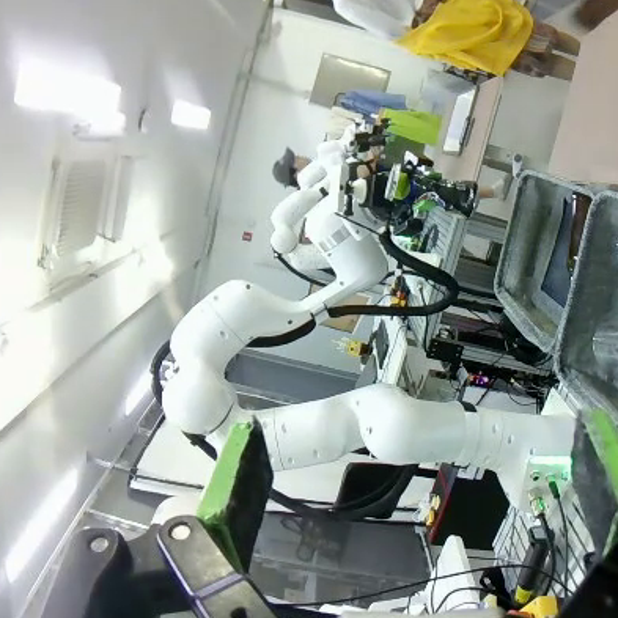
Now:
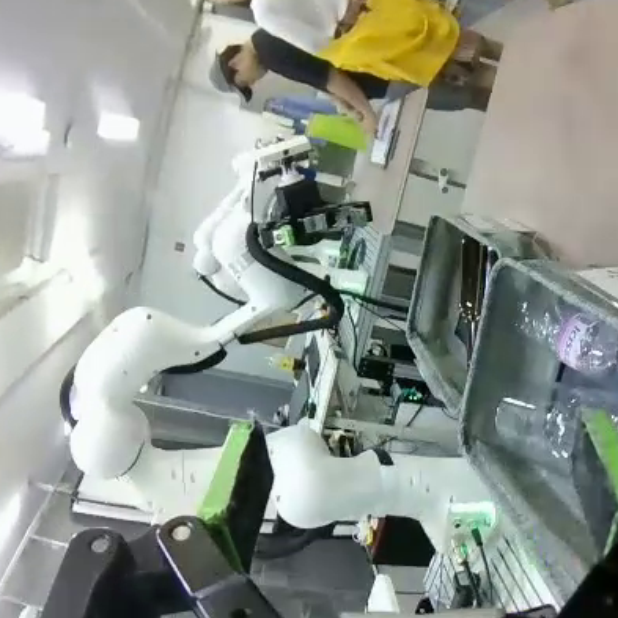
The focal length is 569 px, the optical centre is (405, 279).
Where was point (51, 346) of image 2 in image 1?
[119, 324]
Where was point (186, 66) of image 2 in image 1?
[256, 60]
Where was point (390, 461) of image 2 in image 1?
[474, 413]
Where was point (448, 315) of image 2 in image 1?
[534, 272]
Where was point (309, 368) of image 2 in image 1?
[376, 352]
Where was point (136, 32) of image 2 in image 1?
[208, 22]
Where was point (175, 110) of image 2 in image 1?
[245, 101]
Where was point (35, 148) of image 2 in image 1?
[110, 129]
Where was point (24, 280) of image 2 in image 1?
[95, 258]
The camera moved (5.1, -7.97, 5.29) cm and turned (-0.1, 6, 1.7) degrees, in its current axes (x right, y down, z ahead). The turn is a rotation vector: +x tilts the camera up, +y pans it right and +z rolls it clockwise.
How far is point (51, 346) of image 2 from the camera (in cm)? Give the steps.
In image 1: (119, 324)
Lens distortion: too large to triangulate
Estimated depth ≈ 339.0 cm
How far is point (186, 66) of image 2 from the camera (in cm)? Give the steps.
In image 1: (256, 60)
Lens distortion: too large to triangulate
Estimated depth ≈ 508.8 cm
